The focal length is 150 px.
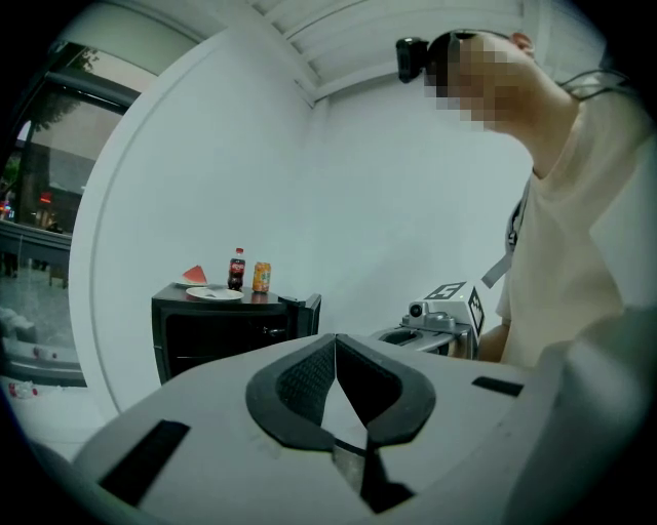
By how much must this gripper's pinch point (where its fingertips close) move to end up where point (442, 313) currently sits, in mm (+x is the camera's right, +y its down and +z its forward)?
(132, 13, 57)

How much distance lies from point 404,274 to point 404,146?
720mm

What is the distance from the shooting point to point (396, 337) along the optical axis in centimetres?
17.7

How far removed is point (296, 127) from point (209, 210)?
918 mm

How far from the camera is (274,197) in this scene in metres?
0.789

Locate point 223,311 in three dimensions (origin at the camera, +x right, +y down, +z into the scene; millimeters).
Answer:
(-255, 119, 313)

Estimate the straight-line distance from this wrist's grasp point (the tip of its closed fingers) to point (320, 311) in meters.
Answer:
0.729

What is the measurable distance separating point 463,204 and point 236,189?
102.2 centimetres

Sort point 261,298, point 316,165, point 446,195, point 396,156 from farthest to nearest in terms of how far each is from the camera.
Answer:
point 316,165, point 396,156, point 446,195, point 261,298

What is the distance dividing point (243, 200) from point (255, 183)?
4.88 inches

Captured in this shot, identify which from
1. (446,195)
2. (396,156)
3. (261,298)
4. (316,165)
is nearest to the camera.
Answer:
(261,298)

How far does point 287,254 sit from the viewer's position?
85.5 cm

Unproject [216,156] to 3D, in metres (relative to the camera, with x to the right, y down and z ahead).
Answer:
(-0.498, -0.451, 0.500)

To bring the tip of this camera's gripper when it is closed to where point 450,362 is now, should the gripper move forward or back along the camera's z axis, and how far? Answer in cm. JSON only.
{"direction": "back", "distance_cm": 5.5}

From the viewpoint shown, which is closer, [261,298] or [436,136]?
[261,298]

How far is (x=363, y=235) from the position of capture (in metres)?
0.756

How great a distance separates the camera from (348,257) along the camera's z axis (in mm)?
777

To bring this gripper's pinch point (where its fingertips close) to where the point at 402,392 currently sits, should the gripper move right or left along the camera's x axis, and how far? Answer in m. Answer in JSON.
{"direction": "right", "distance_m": 0.019}

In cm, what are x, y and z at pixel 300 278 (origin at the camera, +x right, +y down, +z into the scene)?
(-18.5, 10.2, 89.0)

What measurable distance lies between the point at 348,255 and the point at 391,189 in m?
0.408

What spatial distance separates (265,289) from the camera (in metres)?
0.558

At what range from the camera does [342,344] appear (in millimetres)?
97

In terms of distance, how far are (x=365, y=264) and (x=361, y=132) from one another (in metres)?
0.883

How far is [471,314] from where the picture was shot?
0.458 ft

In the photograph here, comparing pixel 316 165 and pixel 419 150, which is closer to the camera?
pixel 419 150

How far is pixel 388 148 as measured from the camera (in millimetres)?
757

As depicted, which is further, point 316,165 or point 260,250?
point 316,165
